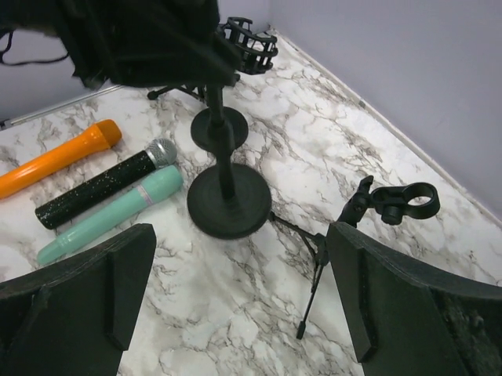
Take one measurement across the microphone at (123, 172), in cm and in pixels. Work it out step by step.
Actual size ~ 23.0 cm
Edges: (39, 220), (174, 145)
Size in pixels = sqrt((174 - 39)**2 + (220 - 145)**2) = 154 px
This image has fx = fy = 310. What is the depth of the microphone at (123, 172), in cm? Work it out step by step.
Distance = focal length * actual size / size in pixels = 310 * 23.0 / 154 = 46.3 cm
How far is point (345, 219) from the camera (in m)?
0.326
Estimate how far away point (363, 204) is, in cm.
29.6
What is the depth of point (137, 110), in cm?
61.6
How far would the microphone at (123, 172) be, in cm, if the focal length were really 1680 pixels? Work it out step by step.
Distance = focal length * actual size / size in pixels = 1680 * 23.0 / 154 = 250.9 cm
